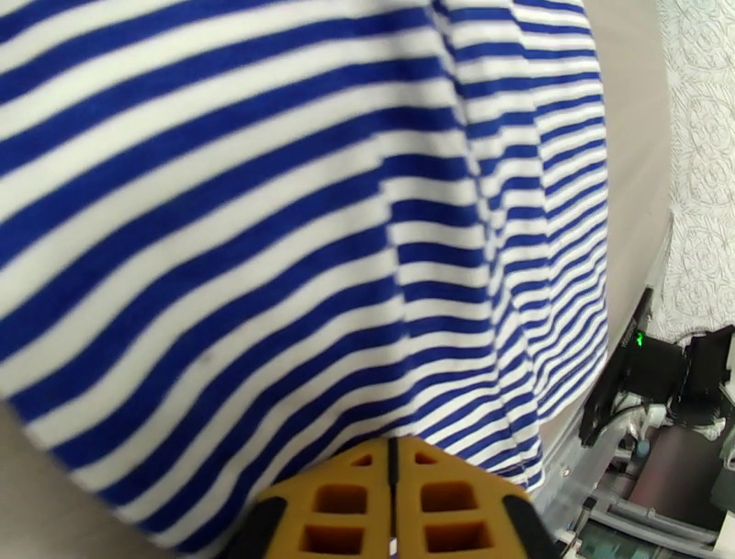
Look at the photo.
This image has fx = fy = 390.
What's the camera depth reading for the hem at x=276, y=459? (in millimeters) A rough figure will do. Leave out the unit. -> 69
Depth to point x=609, y=281, please. (in millimeters) A rough figure will do. Leave out the unit. -> 226
Between point x=353, y=76 and point x=585, y=173, which is at greater depth? -> point x=585, y=173
